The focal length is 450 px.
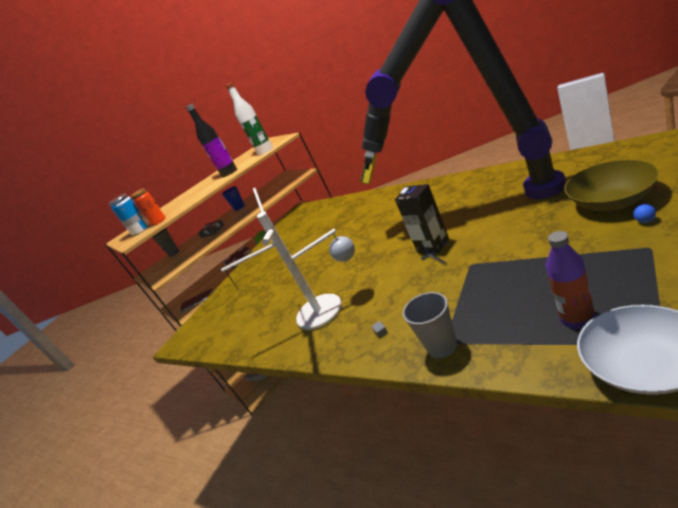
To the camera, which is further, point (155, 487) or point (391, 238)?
point (155, 487)

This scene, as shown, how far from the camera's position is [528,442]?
1.335 meters

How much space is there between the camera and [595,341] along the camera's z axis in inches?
29.90

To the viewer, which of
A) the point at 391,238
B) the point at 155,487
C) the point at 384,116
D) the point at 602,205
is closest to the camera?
the point at 602,205

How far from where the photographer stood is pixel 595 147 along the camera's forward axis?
1320 mm

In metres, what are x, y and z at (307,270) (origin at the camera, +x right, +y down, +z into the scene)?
(-0.103, 0.054, 1.468)

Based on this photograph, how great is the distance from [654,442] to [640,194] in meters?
0.693

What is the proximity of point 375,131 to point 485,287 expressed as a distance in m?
0.520

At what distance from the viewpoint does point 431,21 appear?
1.056 meters

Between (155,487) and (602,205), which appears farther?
(155,487)

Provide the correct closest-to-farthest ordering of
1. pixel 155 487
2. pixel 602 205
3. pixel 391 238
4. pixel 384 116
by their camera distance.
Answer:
pixel 602 205
pixel 384 116
pixel 391 238
pixel 155 487

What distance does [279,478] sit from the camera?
1.618 metres

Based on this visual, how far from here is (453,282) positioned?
1.089 metres

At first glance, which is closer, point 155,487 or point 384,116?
point 384,116

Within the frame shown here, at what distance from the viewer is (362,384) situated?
0.971 meters

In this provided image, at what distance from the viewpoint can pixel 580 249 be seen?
992 millimetres

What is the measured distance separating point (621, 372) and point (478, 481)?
2.503 feet

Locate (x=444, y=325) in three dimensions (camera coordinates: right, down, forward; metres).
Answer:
(0.203, 0.137, 0.858)

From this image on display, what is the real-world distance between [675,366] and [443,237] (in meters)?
0.634

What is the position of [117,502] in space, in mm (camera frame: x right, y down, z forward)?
(-933, 1044, 1877)

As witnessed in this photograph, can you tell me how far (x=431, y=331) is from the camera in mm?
856

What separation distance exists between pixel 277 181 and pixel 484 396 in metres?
1.550

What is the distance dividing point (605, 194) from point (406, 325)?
0.600 metres
